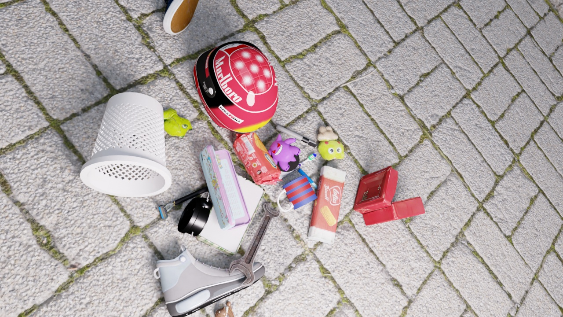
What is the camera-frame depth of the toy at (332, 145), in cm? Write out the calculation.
Edges: (328, 125), (328, 160)
Real size parallel to the image plane ≈ 11.1 cm
Apparent size = 160 - 125 = 35 px
Focal length ≈ 400 px
Distance = focal length × real size / apparent size = 400 × 11.1 / 35 = 126.9 cm
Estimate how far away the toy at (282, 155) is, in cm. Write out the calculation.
Edges: (280, 134), (280, 170)
Real size parallel to the image plane ≈ 10.2 cm
Apparent size = 170 - 134 = 36 px
Distance = focal length × real size / apparent size = 400 × 10.2 / 36 = 113.3 cm
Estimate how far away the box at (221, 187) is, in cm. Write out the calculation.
Edges: (210, 145), (236, 226)
Real size parallel to the image plane ≈ 21.6 cm
Apparent size = √((236 - 210)² + (226 - 145)²) = 85 px
Distance = focal length × real size / apparent size = 400 × 21.6 / 85 = 101.6 cm
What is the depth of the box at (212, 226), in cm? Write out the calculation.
Edges: (249, 180), (215, 248)
Real size parallel to the image plane ≈ 20.3 cm
Apparent size = √((249 - 215)² + (248 - 180)²) = 76 px
Distance = focal length × real size / apparent size = 400 × 20.3 / 76 = 106.8 cm
